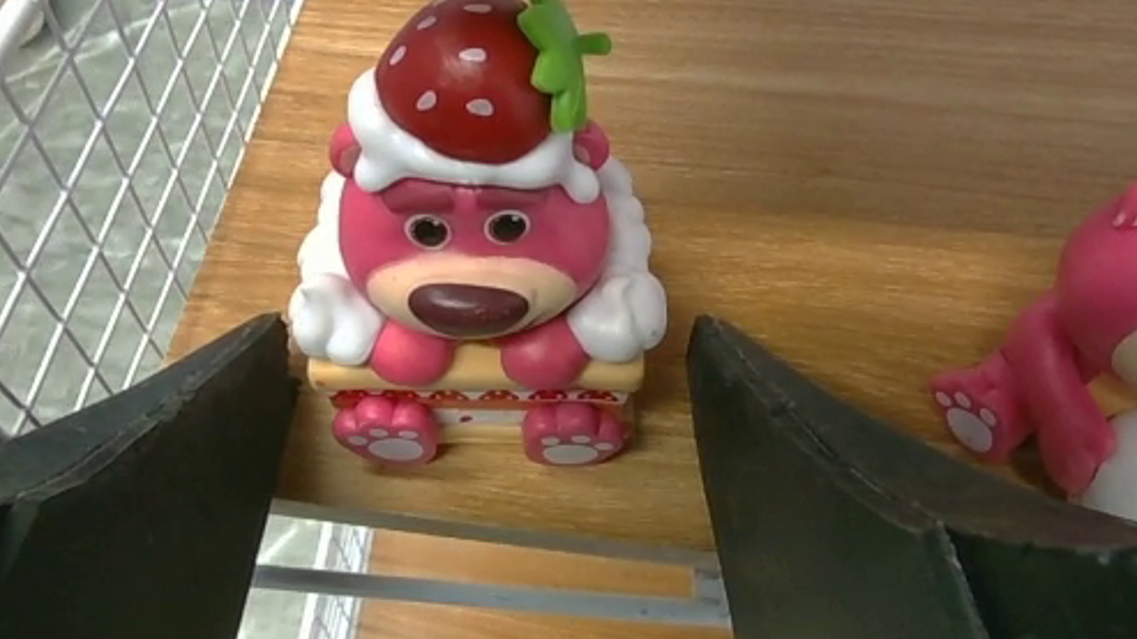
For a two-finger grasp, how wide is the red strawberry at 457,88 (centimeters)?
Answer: 1.8 centimeters
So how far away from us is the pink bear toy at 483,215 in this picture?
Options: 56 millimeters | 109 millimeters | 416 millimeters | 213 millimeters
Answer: 109 millimeters
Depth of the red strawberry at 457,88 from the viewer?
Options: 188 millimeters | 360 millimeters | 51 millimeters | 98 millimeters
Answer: 98 millimeters
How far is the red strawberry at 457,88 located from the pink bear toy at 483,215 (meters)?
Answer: 0.018 meters
